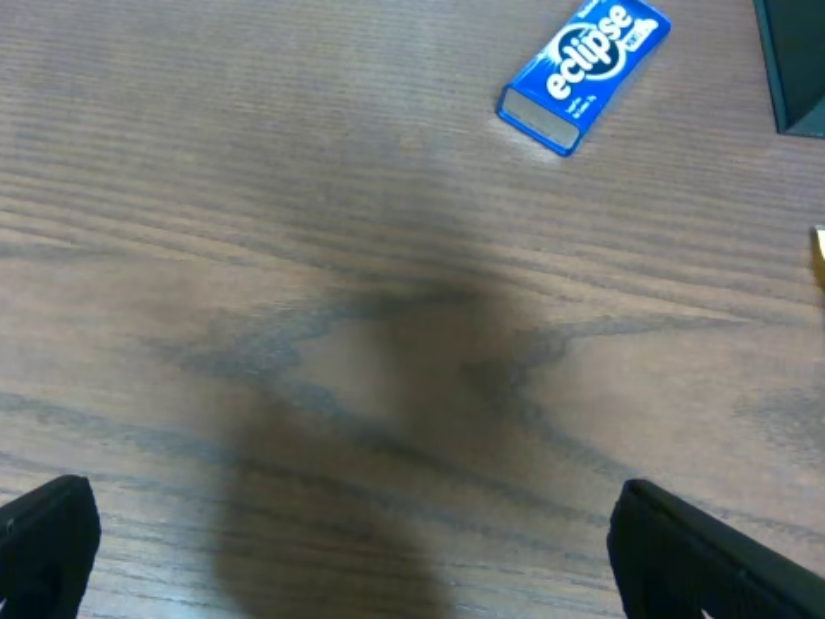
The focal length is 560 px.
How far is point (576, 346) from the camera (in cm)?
21.0
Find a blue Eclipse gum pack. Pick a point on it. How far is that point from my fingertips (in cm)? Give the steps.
Where the fingertips would meet: at (345, 508), depth ~ 9.5 cm
Blue Eclipse gum pack: at (554, 100), depth ~ 22.6 cm
Forward = object depth - fingertip depth = 22.6 - 9.5 = 13.1 cm
Right of the fingertips ~ 8.4 cm
Down from the fingertips ~ -12.0 cm
Straight-line distance = sqrt(forward**2 + right**2 + down**2) = sqrt(13.1**2 + 8.4**2 + (-12.0)**2) = 19.7 cm
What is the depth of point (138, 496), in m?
0.191
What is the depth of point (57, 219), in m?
0.230
